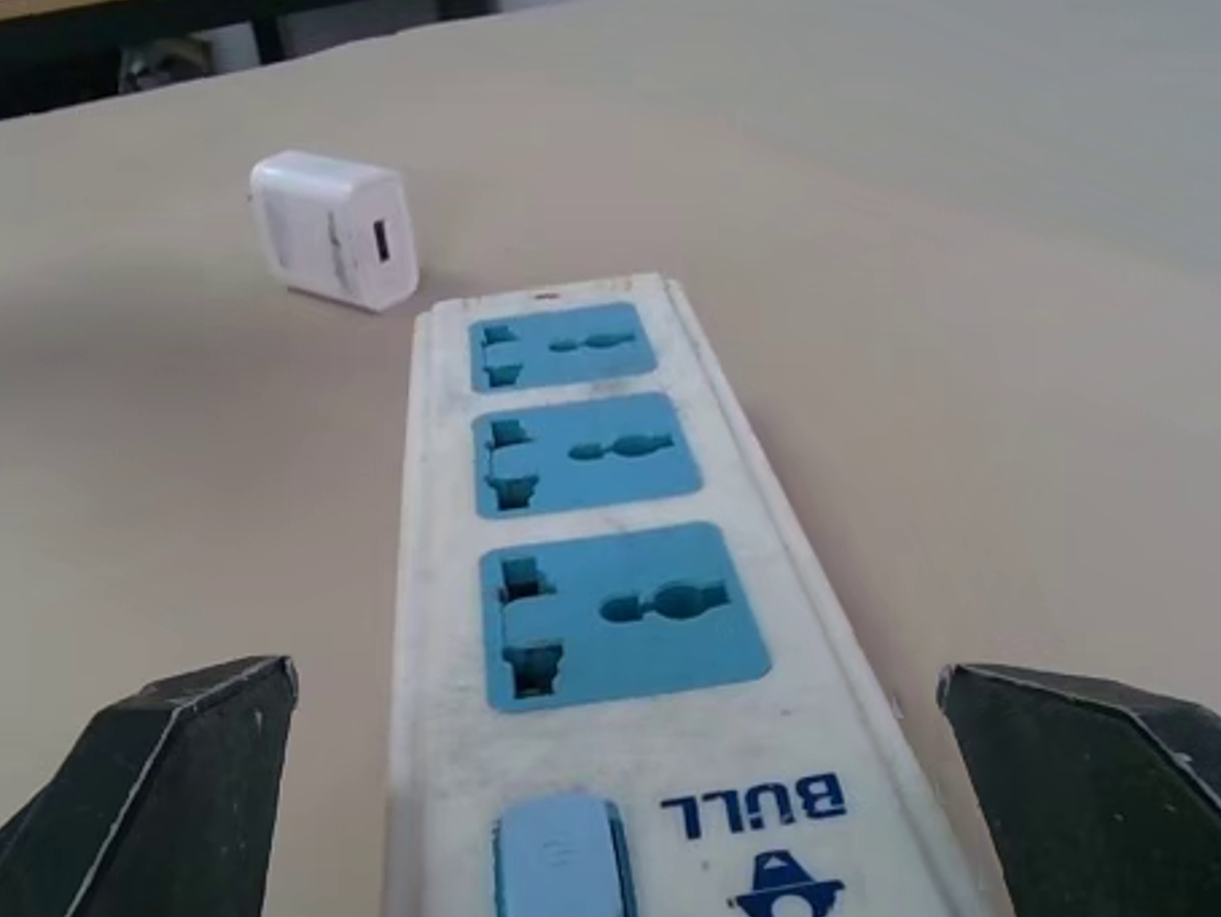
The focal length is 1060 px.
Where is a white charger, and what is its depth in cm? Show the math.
Position in the image: (334, 232)
Edges: (322, 298), (346, 163)
Size in the image = √((346 - 322)² + (298 - 163)²) = 137 px
True size ≈ 4.2 cm
Depth = focal length · true size / size in the image = 1060 · 4.2 / 137 = 32.5 cm
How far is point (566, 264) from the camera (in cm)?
34.2
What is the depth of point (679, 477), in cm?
16.2
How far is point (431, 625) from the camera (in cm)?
13.6
